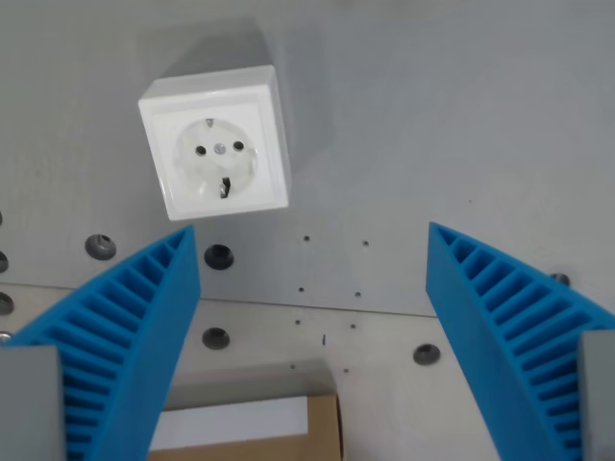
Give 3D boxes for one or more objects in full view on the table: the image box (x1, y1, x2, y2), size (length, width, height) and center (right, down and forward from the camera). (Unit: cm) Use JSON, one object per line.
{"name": "white power socket", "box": [139, 65, 290, 220], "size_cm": [6.2, 6.2, 5.1], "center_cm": [-4.2, -4.7, 29.8]}

